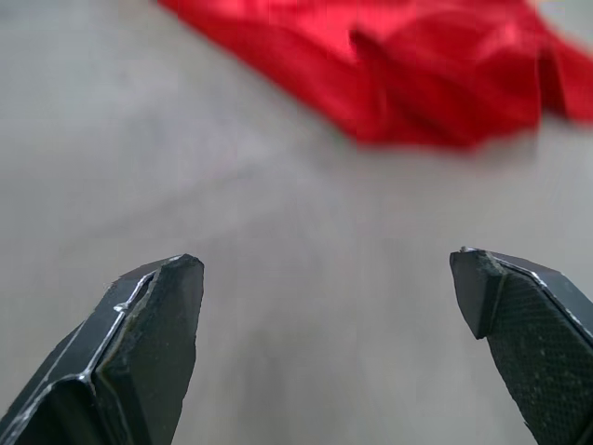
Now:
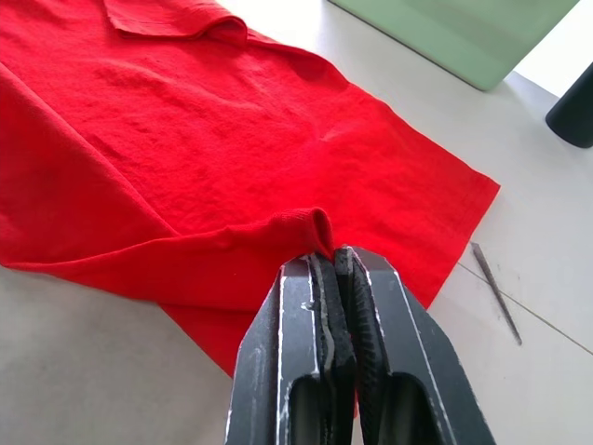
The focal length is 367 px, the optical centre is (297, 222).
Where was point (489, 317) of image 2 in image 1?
out of view
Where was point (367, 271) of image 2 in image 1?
on the gripper
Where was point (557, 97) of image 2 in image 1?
out of view
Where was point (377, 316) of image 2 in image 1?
on the gripper
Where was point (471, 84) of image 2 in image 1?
out of view
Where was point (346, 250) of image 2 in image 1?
on the gripper
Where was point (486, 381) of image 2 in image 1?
out of view
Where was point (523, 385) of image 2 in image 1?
out of view
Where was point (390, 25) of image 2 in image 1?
out of view
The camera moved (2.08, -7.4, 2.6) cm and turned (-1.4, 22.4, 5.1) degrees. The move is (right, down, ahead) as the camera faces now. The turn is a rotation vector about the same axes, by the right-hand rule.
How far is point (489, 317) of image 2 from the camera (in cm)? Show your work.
Same point in image 1: out of view, so can't triangulate
Depth ≈ 19.7 cm
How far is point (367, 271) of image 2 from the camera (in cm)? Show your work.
Same point in image 1: it moves with the camera, so can't triangulate
Depth ≈ 7.5 cm
